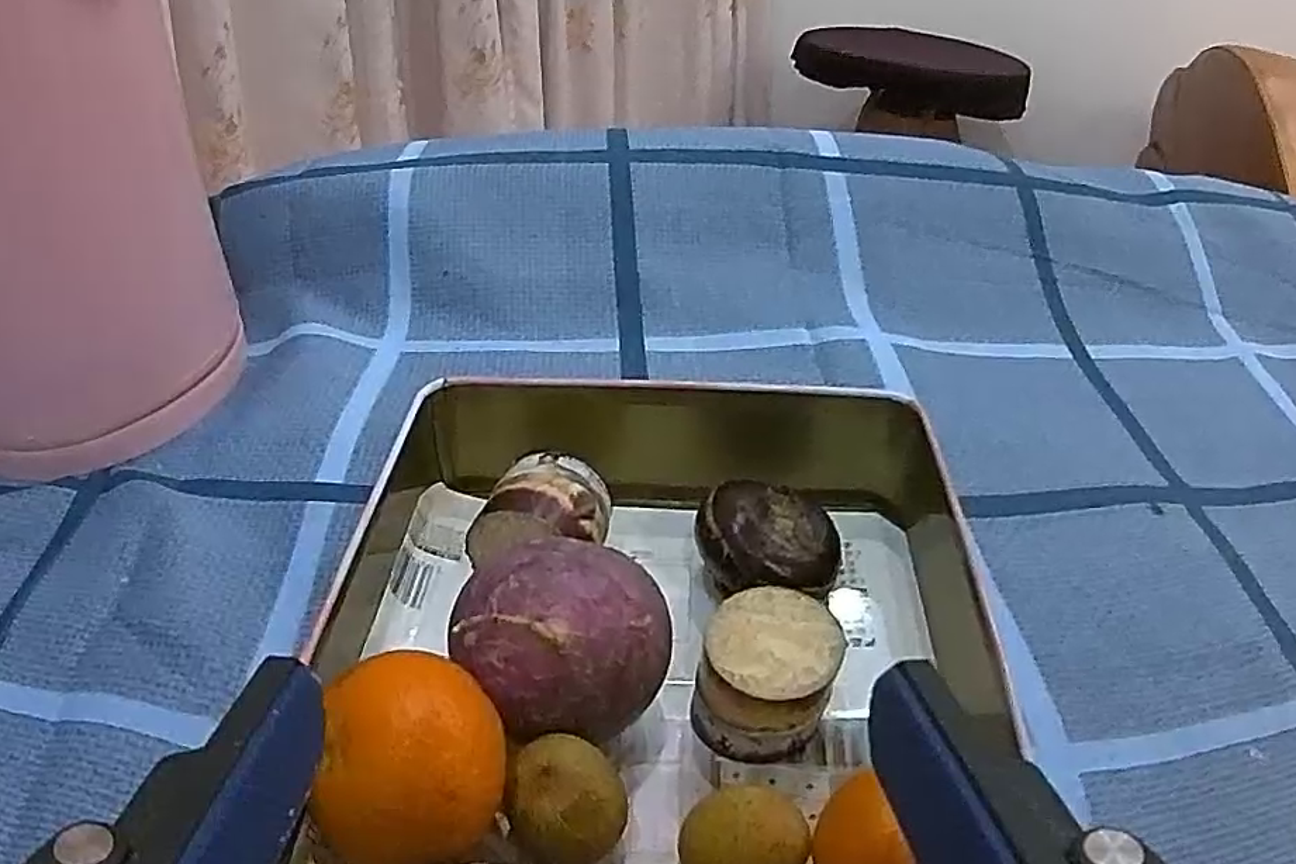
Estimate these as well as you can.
Suppose the pink kettle stays put and the purple round fruit @ x=562, y=636 is blown away from it. Would the purple round fruit @ x=562, y=636 drift to the right in the photo?
=> yes
To stop the pink kettle from being pushed sideways into the purple round fruit @ x=562, y=636, which side of the pink kettle should a stopper go on, left or right, as the camera sees it?
=> right
With pixel x increasing to the right, is the pink tin box @ x=964, y=581's x-coordinate minus the image centre's x negative or positive?
=> positive
If a waterline drawn on the image rose steadily from its bottom edge, which of the pink kettle or the purple round fruit @ x=562, y=636 would it reach first?
=> the purple round fruit
